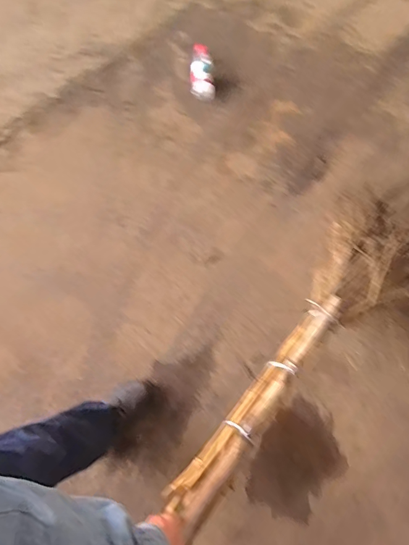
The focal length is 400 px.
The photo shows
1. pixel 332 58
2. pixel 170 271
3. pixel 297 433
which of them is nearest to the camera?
pixel 297 433

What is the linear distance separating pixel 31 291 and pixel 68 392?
333 millimetres

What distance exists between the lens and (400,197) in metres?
1.306

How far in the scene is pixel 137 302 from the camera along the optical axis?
120.9 centimetres

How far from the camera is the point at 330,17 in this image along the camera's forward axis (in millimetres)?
1585

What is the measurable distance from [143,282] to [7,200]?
0.506m

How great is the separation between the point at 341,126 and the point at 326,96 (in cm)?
13.9

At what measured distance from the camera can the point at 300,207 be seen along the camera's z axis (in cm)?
131.6

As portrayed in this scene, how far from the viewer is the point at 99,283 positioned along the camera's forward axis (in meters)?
1.228

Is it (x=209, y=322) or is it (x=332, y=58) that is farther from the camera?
(x=332, y=58)

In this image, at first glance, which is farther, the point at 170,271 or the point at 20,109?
the point at 20,109

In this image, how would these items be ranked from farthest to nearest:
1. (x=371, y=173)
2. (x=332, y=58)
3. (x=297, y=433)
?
1. (x=332, y=58)
2. (x=371, y=173)
3. (x=297, y=433)

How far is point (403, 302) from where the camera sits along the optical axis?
110.5cm

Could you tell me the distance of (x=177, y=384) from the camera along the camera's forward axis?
3.707 feet

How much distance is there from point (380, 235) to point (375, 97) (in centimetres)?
57.4

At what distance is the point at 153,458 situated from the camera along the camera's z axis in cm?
107.6

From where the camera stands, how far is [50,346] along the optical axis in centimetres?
116.5

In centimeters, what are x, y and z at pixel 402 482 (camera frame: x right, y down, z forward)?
(53.3, 56.6, 106.7)

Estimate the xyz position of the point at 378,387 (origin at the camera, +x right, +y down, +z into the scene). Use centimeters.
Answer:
(48.9, 32.4, 111.5)

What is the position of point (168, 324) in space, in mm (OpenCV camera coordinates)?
(-109, 155, 1194)

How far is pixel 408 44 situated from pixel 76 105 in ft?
4.248

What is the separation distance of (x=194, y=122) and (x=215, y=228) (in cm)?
42.9
